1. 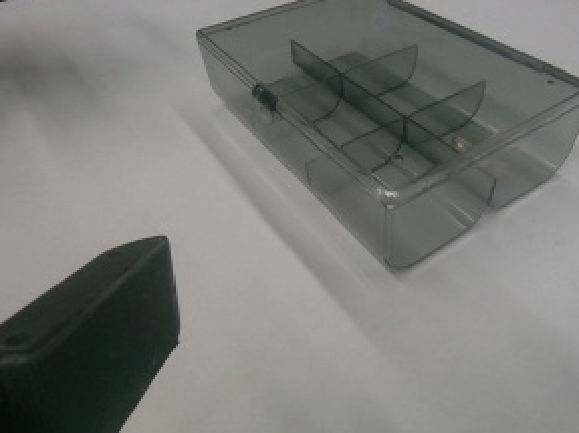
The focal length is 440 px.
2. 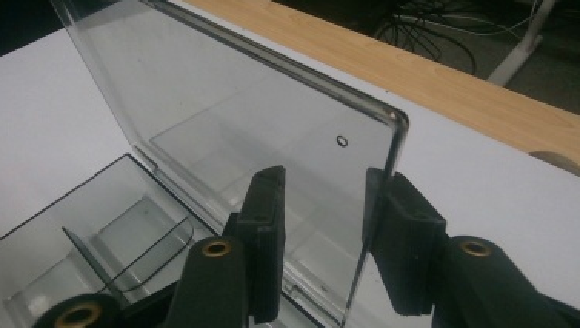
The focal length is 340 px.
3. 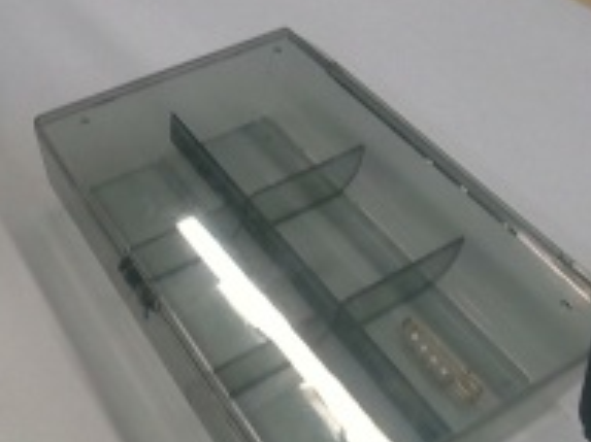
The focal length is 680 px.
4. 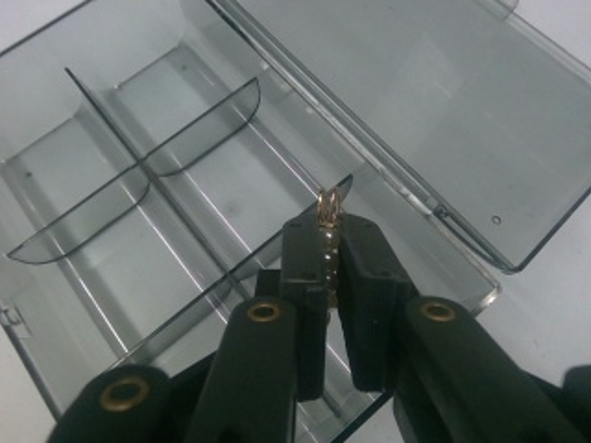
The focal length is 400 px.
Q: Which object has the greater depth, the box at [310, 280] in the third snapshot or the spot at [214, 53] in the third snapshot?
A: the spot at [214, 53] in the third snapshot
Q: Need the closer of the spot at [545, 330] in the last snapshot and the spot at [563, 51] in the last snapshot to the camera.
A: the spot at [545, 330] in the last snapshot
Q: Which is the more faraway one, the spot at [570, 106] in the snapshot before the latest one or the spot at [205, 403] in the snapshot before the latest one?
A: the spot at [570, 106] in the snapshot before the latest one
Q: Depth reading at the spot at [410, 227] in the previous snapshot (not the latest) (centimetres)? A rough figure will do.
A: 29 cm
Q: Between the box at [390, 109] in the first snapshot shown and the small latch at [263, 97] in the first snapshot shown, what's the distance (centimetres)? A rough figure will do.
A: 7 cm
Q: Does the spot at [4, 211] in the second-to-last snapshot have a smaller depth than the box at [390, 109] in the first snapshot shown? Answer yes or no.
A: no
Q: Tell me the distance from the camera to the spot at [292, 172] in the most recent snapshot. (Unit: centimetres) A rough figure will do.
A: 18 cm
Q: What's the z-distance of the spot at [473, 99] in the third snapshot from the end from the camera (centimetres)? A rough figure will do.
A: 34 cm
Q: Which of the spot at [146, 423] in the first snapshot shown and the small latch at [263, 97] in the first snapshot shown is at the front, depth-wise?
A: the spot at [146, 423] in the first snapshot shown
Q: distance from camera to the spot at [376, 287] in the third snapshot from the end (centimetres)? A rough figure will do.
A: 21 cm
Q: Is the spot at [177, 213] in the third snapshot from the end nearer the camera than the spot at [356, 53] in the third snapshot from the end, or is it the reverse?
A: the spot at [177, 213] in the third snapshot from the end
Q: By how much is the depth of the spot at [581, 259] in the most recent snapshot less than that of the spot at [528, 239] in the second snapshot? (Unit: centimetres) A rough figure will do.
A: 5 cm
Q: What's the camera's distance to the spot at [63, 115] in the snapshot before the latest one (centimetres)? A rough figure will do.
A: 26 cm
